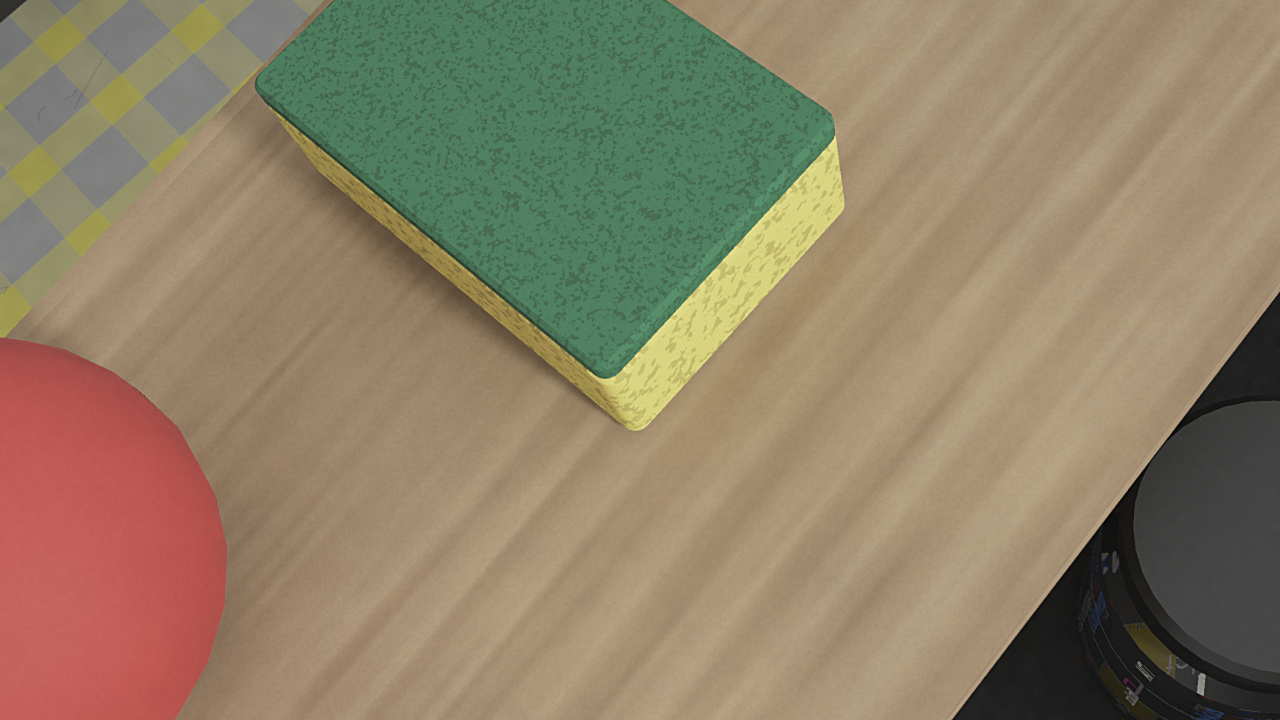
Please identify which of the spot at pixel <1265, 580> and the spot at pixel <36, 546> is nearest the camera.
spot at pixel <36, 546>

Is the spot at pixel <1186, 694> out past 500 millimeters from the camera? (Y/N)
N

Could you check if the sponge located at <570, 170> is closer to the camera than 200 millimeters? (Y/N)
N

